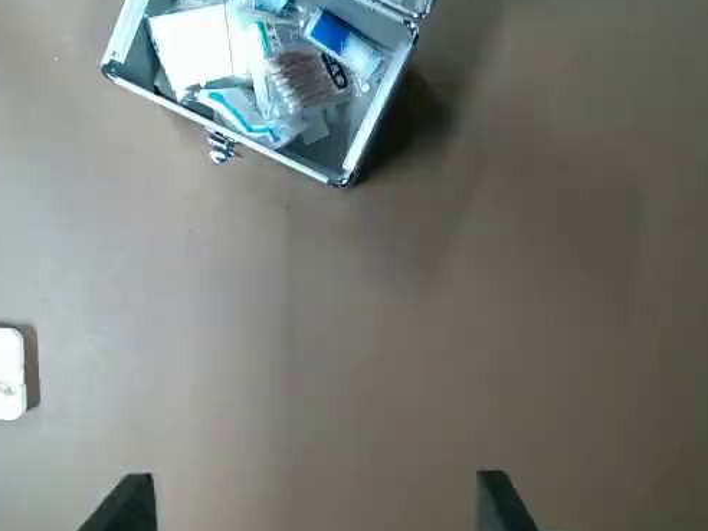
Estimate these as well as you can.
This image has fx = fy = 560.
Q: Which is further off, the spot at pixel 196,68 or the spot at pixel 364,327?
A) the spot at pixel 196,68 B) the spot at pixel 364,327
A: B
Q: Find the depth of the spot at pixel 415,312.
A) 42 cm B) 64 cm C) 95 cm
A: B
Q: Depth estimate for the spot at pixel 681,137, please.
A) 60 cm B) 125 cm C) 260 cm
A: A
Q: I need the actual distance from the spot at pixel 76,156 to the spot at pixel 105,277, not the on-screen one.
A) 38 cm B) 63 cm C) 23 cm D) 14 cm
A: D
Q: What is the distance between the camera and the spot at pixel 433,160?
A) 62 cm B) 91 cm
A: A
